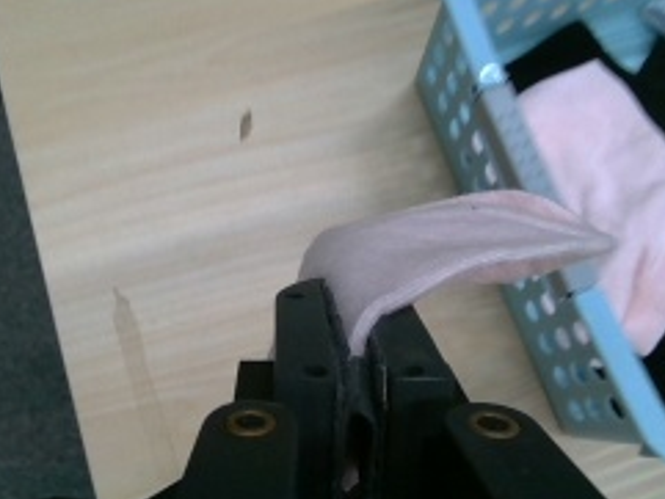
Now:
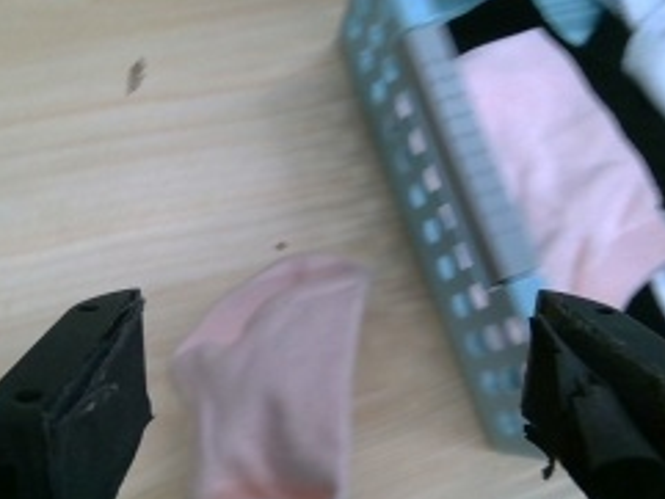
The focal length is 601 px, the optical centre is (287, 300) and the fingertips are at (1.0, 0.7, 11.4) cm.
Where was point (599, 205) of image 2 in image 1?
[656, 218]
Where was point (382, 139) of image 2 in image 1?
[459, 167]
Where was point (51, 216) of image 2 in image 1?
[184, 247]
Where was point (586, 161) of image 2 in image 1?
[643, 179]
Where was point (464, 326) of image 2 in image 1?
[537, 328]
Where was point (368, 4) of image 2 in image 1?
[443, 55]
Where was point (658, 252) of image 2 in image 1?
out of view
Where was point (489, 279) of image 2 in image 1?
[557, 292]
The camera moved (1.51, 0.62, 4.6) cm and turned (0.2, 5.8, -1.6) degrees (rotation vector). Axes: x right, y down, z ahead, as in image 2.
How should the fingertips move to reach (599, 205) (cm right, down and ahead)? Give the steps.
In image 1: (656, 218)
Lens distortion: small
Corrected for the turn = (656, 218) rotated by (-0.2, -5.8, 1.6) degrees = (579, 233)
Shift in y = 233 - 205 = 28 px
Pixels from centre = 233 - 300 = -67 px
Depth = (focal length * move down - pixels from centre * move ahead) / shift = (601 * 0.62 - (-67) * 4.6) / 28 = (372.62 - (-308.2)) / 28 = 680.82 / 28 = 24.3 cm
Right of the camera = (x - centre x) * depth / focal length = (599 - 287) * 24.3 / 601 = 12.6 cm
Down from the camera = (y - centre y) * depth / focal length = (205 - 300) * 24.3 / 601 = -3.8 cm
Offset = (right, down, depth) - fingertips = (12.6, -3.8, 24.3) - (1.0, 0.7, 11.4) = (11.6, -4.5, 12.9) cm
Between the fingers? no
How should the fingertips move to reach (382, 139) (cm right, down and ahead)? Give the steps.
In image 1: (459, 167)
Lens distortion: small
Corrected for the turn = (459, 167) rotated by (-0.2, -5.8, 1.6) degrees = (398, 176)
Shift in y = 176 - 139 = 37 px
Pixels from centre = 176 - 300 = -124 px
Depth = (focal length * move down - pixels from centre * move ahead) / shift = (601 * 0.62 - (-124) * 4.6) / 37 = (372.62 - (-570.4)) / 37 = 943.02 / 37 = 25.5 cm
Right of the camera = (x - centre x) * depth / focal length = (382 - 287) * 25.5 / 601 = 4.0 cm
Down from the camera = (y - centre y) * depth / focal length = (139 - 300) * 25.5 / 601 = -6.8 cm
Offset = (right, down, depth) - fingertips = (4.0, -6.8, 25.5) - (1.0, 0.7, 11.4) = (3.0, -7.5, 14.1) cm
Between the fingers? no
